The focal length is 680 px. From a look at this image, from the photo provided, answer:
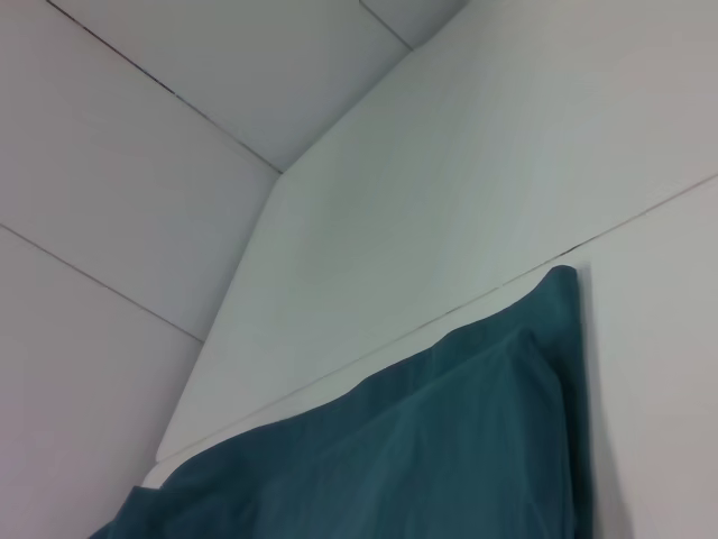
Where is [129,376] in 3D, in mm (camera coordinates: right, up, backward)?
(-359, -159, -1037)

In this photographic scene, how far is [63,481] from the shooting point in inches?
36.78

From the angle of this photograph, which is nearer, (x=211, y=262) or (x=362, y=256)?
(x=362, y=256)

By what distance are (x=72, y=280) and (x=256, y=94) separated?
1.452 feet

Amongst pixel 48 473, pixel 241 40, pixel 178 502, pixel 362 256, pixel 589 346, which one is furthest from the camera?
pixel 241 40

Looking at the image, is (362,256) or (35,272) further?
(35,272)

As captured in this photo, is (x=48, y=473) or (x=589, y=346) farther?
(x=48, y=473)

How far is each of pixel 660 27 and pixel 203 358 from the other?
30.71 inches

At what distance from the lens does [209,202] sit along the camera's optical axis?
122.9 centimetres

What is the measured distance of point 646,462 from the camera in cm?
31.8

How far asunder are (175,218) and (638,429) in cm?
97.5

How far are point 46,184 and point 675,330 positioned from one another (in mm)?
960

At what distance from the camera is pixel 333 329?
2.323 feet

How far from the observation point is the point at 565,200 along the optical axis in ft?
1.622

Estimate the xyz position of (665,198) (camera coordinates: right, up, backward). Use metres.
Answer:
(0.180, 0.044, -0.411)

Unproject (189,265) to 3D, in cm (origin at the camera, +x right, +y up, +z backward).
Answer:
(-30.3, 1.1, -116.4)

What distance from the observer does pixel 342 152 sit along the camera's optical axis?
3.547 feet

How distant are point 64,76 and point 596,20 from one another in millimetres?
858

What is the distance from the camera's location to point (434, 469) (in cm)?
42.5

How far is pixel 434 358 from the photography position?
51.3 cm

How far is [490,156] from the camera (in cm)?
63.6

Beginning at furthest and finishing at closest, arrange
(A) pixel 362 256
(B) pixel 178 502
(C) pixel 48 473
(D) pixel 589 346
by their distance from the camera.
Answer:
(C) pixel 48 473 → (A) pixel 362 256 → (B) pixel 178 502 → (D) pixel 589 346

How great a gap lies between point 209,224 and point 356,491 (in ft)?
2.669
